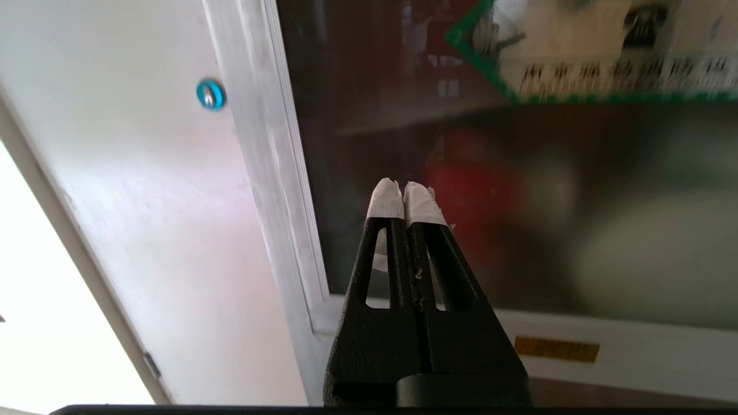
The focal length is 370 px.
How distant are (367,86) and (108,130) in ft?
2.067

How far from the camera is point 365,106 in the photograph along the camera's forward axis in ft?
1.135

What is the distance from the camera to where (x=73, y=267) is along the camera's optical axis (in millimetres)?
910

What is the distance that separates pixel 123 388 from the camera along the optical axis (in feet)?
3.786

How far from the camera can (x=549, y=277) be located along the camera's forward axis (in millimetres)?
391

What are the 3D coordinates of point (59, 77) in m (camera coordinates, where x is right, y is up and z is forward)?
(-0.569, 0.240, 0.688)

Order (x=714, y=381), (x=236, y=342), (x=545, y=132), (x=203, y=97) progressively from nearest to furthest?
1. (x=545, y=132)
2. (x=714, y=381)
3. (x=203, y=97)
4. (x=236, y=342)

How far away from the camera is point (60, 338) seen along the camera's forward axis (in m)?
1.098

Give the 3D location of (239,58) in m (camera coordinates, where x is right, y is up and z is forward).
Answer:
(-0.120, 0.139, 0.347)

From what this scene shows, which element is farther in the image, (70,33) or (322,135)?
(70,33)

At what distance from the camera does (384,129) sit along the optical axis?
0.354 meters

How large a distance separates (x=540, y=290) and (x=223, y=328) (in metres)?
0.786

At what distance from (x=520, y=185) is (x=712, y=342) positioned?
25.9 cm

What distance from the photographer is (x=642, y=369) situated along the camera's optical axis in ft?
1.357

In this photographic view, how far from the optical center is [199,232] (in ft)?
2.582

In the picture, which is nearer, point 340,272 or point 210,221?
point 340,272

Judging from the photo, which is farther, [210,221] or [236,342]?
[236,342]

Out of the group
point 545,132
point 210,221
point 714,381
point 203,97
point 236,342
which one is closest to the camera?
point 545,132

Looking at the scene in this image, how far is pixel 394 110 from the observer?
0.343 m

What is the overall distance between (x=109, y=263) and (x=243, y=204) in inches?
18.23

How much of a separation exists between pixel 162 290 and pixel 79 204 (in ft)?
0.873

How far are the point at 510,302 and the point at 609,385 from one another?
162 mm

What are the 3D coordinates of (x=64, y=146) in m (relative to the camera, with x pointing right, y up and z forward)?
(-0.626, 0.127, 0.768)
